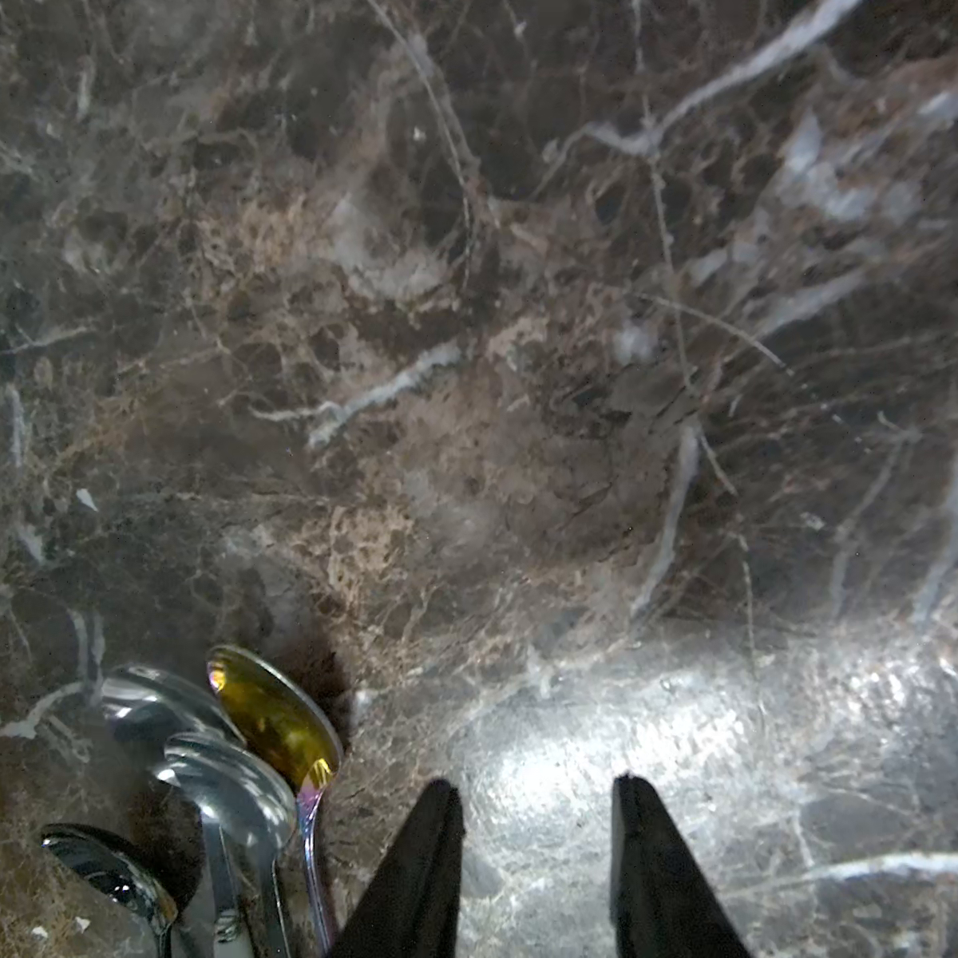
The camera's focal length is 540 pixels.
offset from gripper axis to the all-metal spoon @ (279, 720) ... left by 72 mm, down by 33 mm
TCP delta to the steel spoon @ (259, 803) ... left by 80 mm, down by 58 mm, forward by 39 mm
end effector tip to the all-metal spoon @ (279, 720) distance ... 91 mm
